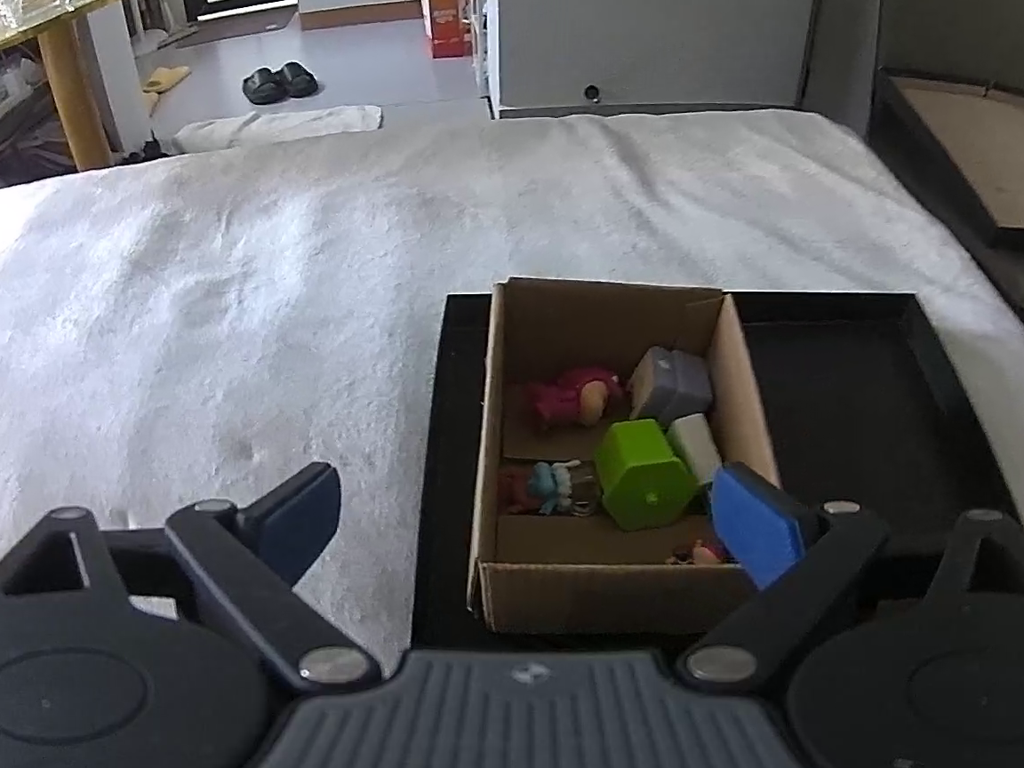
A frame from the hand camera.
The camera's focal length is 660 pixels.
(1) How far does the cardboard box at pixel 539,573 lie from the point of view of this shot?
Solution: 276 millimetres.
(2) Please report the distance between the lens and the green block.
Solution: 361 millimetres.
(3) The green block width?
Solution: 48 millimetres.
(4) How far from the camera would you say the white blanket at pixel 134,340 is?
Solution: 519 millimetres.
